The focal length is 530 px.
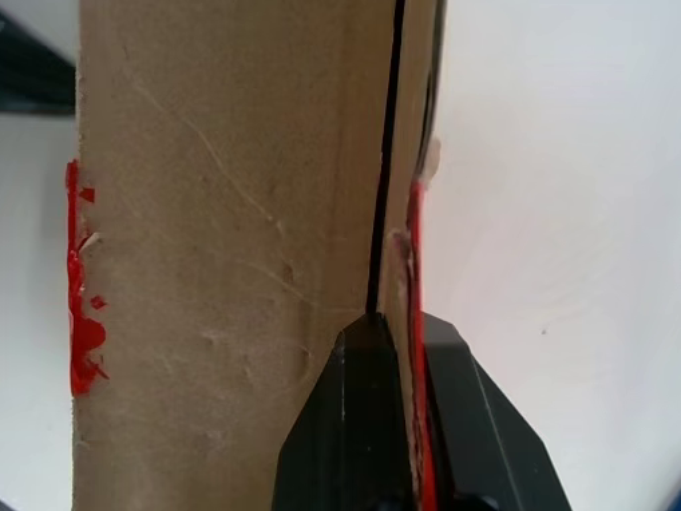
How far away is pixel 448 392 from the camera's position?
67 millimetres

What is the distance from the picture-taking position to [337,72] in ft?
0.346

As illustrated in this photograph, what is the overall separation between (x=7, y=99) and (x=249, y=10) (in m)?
0.090

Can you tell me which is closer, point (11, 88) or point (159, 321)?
point (159, 321)

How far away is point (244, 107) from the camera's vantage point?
0.105m

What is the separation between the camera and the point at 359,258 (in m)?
0.107

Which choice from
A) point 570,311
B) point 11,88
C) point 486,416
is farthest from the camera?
point 570,311

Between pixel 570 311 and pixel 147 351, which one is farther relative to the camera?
pixel 570 311

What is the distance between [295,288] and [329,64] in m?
0.044

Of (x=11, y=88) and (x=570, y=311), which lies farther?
(x=570, y=311)

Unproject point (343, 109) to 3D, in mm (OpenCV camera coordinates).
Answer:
(0, -29, 106)

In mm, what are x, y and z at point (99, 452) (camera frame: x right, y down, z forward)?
(-48, 40, 105)

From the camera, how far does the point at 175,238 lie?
10.6 centimetres

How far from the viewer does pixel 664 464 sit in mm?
207

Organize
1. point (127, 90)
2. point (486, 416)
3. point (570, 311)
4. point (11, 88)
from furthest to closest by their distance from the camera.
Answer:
point (570, 311) → point (11, 88) → point (127, 90) → point (486, 416)

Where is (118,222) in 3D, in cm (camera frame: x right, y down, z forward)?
(-4.3, -0.6, 10.4)

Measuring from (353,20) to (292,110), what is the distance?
21 mm

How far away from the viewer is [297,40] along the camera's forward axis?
10.4 centimetres

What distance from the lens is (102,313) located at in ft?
0.339

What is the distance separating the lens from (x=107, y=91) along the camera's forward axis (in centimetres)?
10.2

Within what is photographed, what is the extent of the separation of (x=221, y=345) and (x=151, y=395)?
0.057 feet

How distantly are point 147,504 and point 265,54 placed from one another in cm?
9.4
